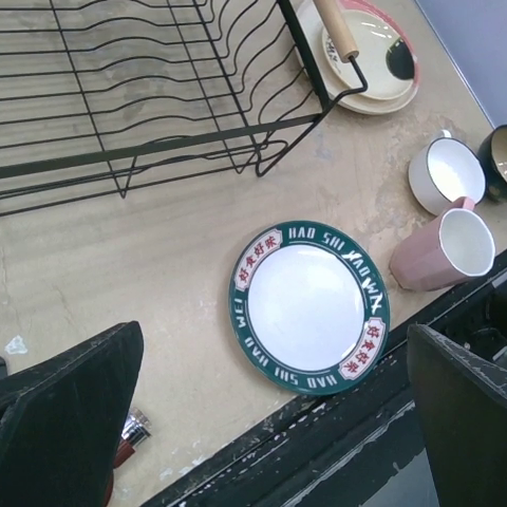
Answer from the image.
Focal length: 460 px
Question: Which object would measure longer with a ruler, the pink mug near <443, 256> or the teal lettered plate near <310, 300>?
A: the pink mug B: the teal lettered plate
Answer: B

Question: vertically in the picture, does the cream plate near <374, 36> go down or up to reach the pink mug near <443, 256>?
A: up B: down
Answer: B

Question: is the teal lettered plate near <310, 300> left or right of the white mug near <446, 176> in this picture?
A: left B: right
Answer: A

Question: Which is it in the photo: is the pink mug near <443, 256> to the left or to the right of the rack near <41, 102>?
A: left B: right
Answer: B

